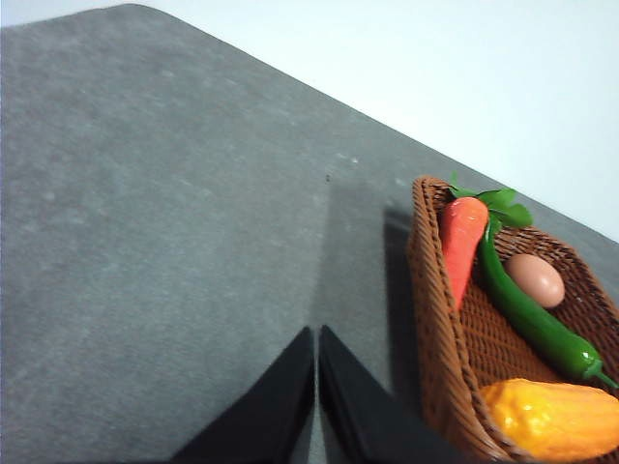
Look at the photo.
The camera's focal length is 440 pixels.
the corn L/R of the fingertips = right
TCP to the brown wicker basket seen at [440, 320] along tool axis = 117 mm
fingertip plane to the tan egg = 266 mm
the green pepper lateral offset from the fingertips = 178 mm to the right
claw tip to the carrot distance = 281 mm
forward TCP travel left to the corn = 84 mm
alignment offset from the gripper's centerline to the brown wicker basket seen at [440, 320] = 71 mm to the right, 67 mm down
